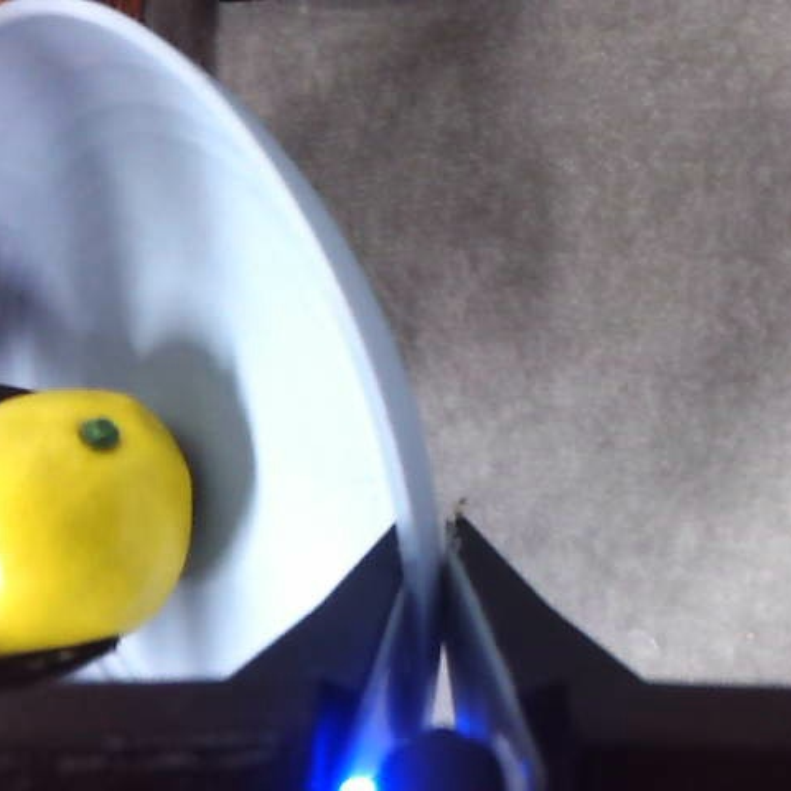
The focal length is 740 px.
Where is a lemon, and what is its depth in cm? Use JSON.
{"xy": [48, 510], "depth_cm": 16.7}
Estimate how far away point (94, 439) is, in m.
0.18
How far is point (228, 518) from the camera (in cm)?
18.8
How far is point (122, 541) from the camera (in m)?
0.17
